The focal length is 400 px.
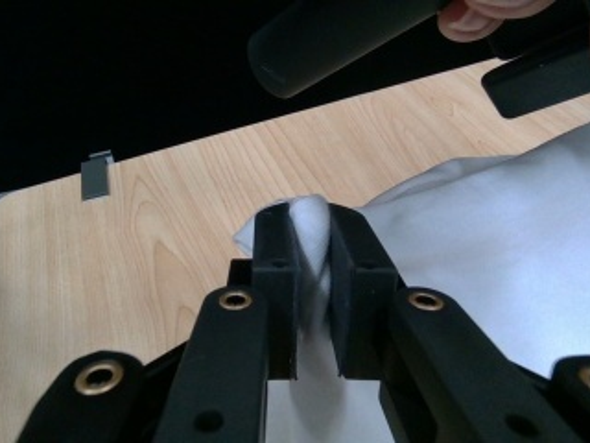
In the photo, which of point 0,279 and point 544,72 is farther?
point 0,279

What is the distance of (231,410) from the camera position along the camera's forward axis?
0.162ft

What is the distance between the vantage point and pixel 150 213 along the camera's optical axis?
29.6 cm

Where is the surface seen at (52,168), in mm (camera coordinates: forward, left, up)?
(874, 555, 121)

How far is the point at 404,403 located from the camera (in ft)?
0.231

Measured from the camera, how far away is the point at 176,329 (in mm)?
239

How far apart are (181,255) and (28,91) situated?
67.7 cm

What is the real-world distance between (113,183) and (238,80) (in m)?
0.579

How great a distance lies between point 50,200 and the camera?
301 mm

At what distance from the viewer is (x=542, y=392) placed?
61mm

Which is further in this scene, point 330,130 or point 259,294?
point 330,130

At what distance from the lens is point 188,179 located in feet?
1.048

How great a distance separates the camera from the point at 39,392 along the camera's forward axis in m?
0.212

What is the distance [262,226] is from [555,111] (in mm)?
398

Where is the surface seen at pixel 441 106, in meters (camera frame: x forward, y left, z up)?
(0.391, -0.138, 0.110)

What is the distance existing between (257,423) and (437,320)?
35mm

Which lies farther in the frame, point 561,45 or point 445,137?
point 445,137
